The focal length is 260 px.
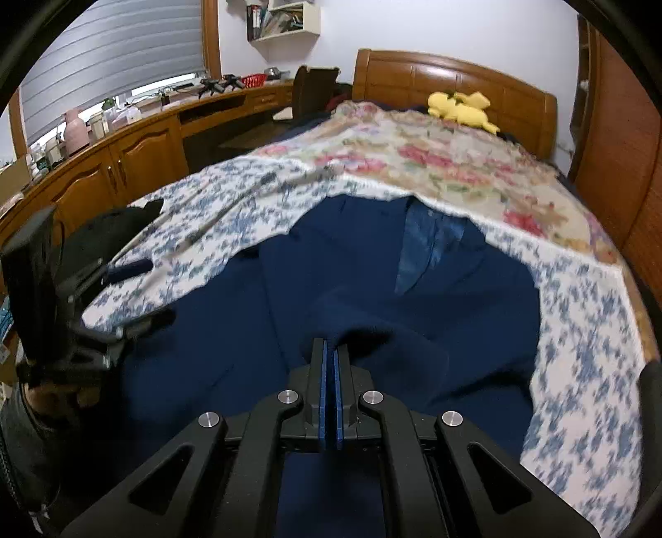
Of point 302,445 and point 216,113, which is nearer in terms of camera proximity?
point 302,445

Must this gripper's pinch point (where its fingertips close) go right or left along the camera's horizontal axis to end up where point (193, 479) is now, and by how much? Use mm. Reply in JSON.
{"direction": "left", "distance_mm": 35}

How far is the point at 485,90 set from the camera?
3.569 feet

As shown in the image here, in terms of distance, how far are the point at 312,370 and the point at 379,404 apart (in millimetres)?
30

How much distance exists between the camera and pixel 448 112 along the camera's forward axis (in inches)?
47.52

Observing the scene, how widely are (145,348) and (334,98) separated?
1.769 m

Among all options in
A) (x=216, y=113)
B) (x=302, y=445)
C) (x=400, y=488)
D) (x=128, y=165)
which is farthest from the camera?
(x=216, y=113)

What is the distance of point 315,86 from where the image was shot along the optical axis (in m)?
1.082

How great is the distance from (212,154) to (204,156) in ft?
0.219

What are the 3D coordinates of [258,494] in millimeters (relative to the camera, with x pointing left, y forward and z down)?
(16, 40, 47)

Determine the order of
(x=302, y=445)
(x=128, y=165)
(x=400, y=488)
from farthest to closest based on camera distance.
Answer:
1. (x=128, y=165)
2. (x=302, y=445)
3. (x=400, y=488)

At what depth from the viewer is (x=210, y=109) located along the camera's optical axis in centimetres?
108.8

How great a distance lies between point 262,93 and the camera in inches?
51.36

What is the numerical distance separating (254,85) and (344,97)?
25.58 inches

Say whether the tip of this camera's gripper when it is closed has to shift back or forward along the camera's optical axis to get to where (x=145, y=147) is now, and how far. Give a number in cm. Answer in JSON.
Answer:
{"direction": "forward", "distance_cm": 67.0}

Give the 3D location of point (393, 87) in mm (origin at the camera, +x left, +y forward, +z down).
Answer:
(-424, 1340, -1336)

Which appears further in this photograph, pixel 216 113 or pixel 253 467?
pixel 216 113

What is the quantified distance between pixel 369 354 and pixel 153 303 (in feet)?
0.773

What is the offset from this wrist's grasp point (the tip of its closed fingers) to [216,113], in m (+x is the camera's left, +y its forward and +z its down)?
(0.650, 0.967, -0.984)

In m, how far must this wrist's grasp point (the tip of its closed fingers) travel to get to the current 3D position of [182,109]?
1.391

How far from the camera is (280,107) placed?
1.502 metres

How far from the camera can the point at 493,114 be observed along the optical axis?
115.5 cm

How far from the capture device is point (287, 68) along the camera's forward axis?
5.104 ft

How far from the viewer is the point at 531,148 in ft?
3.787

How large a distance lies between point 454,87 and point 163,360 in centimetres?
193.0

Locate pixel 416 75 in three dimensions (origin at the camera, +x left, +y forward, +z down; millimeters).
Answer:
(-571, 1229, -1397)
